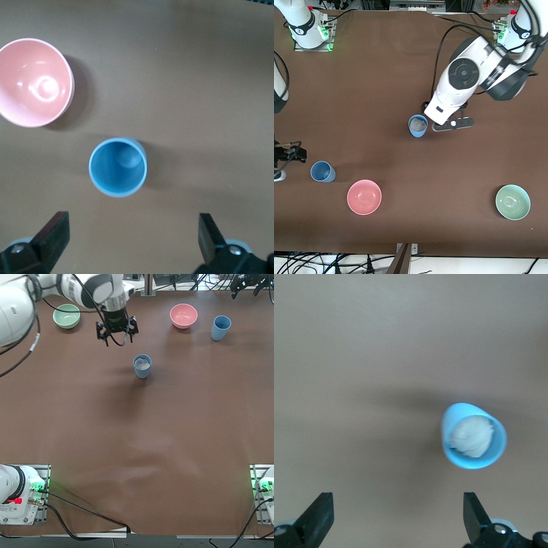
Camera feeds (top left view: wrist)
Relative to the jaws, the side-to-side position of the cup at (117, 166) is 4.5 cm to the left.
Ignoring sideways offset, the cup at (117, 166) is ahead of the fingertips along the approach axis by 22.9 cm.
